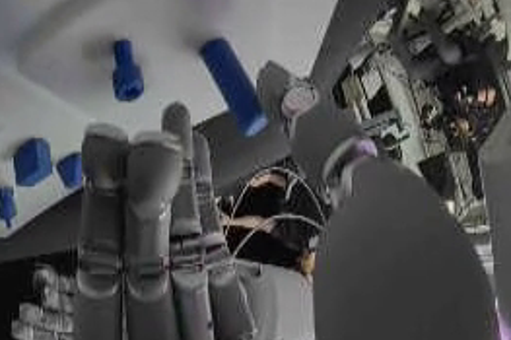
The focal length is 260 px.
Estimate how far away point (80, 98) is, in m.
0.114
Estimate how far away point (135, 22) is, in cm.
9.2
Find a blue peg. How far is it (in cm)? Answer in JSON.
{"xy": [127, 70], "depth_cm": 9.3}
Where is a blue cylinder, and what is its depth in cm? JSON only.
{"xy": [234, 84], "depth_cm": 12.3}
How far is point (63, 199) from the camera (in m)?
0.230
